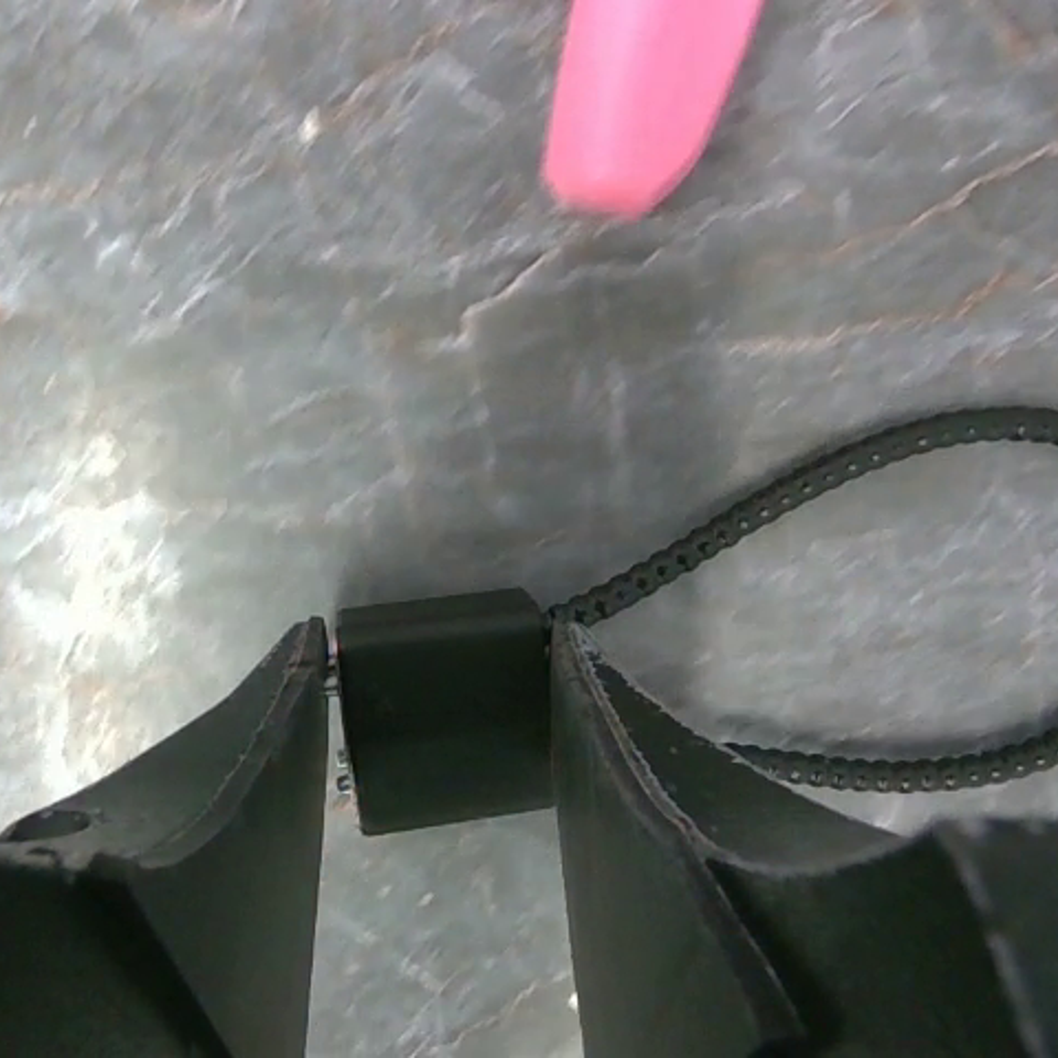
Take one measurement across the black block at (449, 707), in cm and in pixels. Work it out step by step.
True size ≈ 3.5 cm
Edges: (436, 599), (464, 820)
Size in the image = √((464 − 436)² + (820 − 599)²) = 223 px
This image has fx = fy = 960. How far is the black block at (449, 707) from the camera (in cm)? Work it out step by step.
Distance from the camera = focal length × true size / size in the image = 960 × 3.5 / 223 = 15.1 cm
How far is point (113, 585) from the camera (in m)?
0.160
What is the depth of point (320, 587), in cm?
15.9
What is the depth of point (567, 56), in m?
0.134
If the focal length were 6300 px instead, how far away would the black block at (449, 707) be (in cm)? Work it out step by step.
Distance from the camera = focal length × true size / size in the image = 6300 × 3.5 / 223 = 98.9 cm
